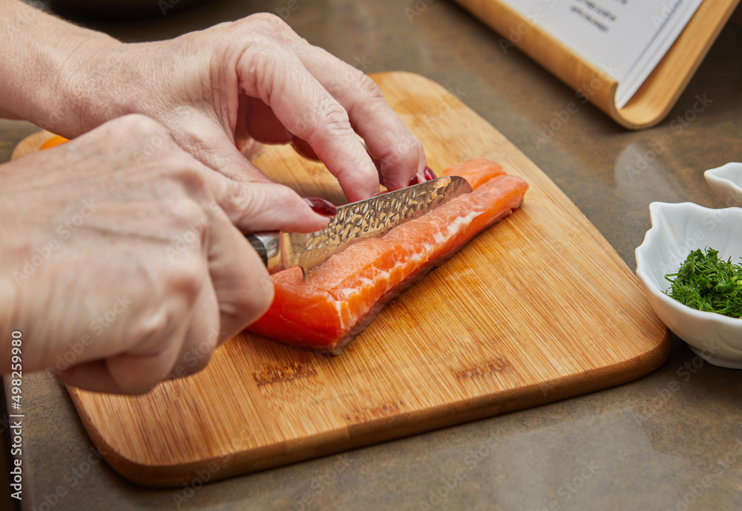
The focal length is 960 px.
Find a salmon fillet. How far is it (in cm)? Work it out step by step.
Pixel: (383, 264)
Opposite edges: (269, 338), (519, 177)
Size in pixels = √((519 − 269)² + (338 − 177)²) = 297 px
Real size ≈ 14.7 cm
Distance from the camera = focal length × real size ÷ size in pixels = 960 × 14.7 ÷ 297 = 47.5 cm
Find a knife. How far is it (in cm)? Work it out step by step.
Pixel: (354, 225)
Opposite edges: (263, 258), (467, 183)
Size in pixels = √((467 − 263)² + (258 − 183)²) = 217 px
Real size ≈ 11.0 cm
Distance from the camera = focal length × real size ÷ size in pixels = 960 × 11.0 ÷ 217 = 48.7 cm
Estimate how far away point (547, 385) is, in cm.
43.5
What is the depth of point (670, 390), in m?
0.442
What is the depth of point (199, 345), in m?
0.378
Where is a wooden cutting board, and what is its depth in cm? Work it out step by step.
Pixel: (415, 344)
Opposite edges: (107, 456), (611, 246)
Size in pixels = √((611 − 107)² + (456 − 246)²) = 546 px
Real size ≈ 25.6 cm
Distance from the camera = focal length × real size ÷ size in pixels = 960 × 25.6 ÷ 546 = 45.0 cm
